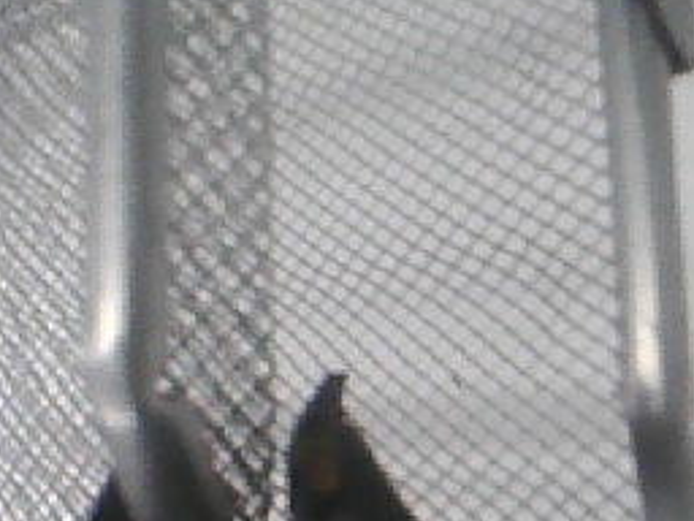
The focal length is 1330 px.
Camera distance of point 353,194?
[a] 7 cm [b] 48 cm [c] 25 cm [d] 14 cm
[c] 25 cm

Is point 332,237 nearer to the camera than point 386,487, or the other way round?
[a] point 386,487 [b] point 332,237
[a] point 386,487

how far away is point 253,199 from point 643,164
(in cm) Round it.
4 cm

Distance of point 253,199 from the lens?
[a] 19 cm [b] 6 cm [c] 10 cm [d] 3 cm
[c] 10 cm

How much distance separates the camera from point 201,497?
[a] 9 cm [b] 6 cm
[a] 9 cm

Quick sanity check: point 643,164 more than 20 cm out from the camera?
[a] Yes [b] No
[b] No

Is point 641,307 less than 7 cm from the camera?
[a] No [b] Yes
[a] No

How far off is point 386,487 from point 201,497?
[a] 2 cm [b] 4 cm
[a] 2 cm

